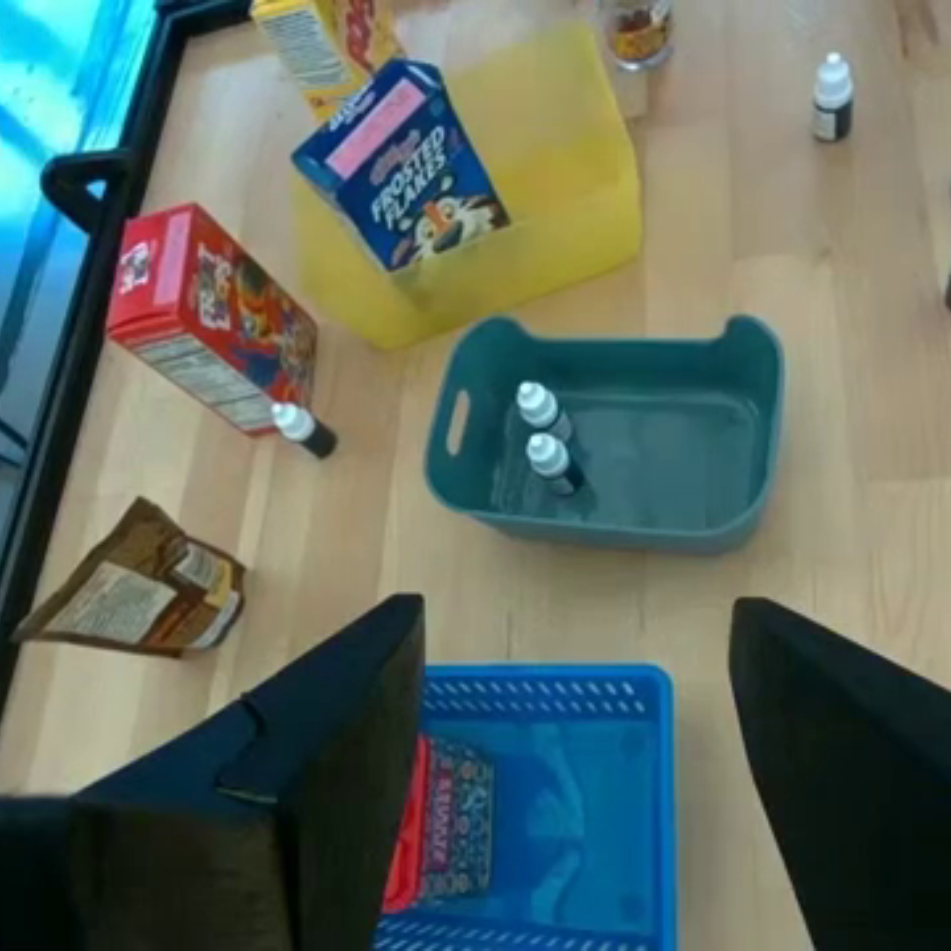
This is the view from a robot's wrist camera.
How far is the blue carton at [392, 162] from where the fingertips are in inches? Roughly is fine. around 14 inches
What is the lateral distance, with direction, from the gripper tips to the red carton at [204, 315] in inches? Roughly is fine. 6 inches left
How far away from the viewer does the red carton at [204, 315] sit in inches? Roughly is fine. around 17 inches
